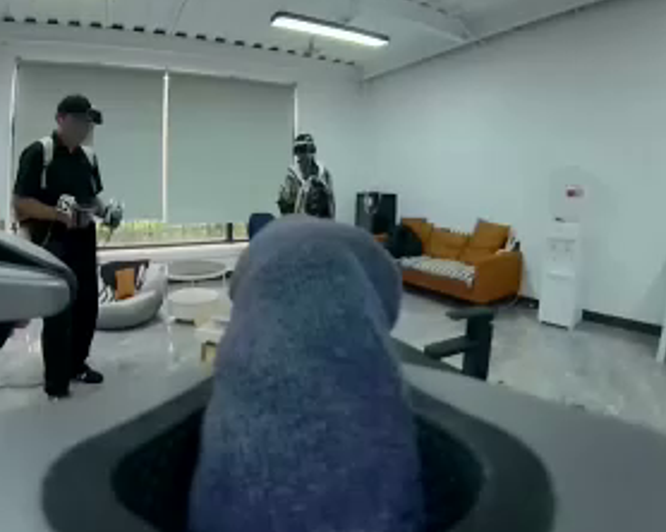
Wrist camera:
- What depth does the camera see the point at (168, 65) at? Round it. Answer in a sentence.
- The camera sees the point at (168, 65) at a depth of 3.4 m.
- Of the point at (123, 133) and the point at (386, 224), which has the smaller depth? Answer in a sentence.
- Of the point at (386, 224) and the point at (123, 133), the one nearer the lens is the point at (123, 133).
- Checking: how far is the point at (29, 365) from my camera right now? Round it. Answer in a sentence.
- The camera's distance to the point at (29, 365) comes out to 1.9 m.
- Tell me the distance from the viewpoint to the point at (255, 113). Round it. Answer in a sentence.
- From where the picture was taken, the point at (255, 113) is about 4.0 m away.
